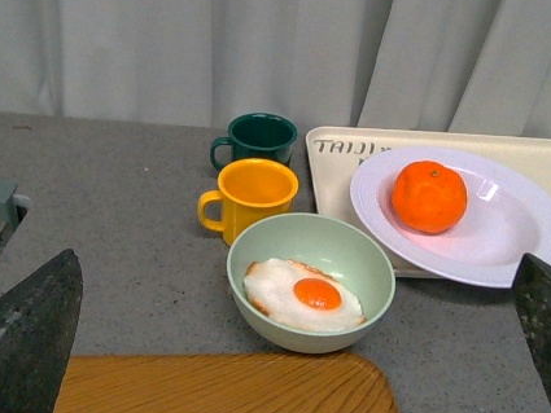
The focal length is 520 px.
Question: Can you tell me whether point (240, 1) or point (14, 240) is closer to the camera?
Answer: It's point (14, 240).

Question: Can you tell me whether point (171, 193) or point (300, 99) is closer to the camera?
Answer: It's point (171, 193).

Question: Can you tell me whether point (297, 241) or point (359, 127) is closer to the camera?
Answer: It's point (297, 241).

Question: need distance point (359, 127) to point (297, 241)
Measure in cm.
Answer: Somewhere around 28.4 cm.

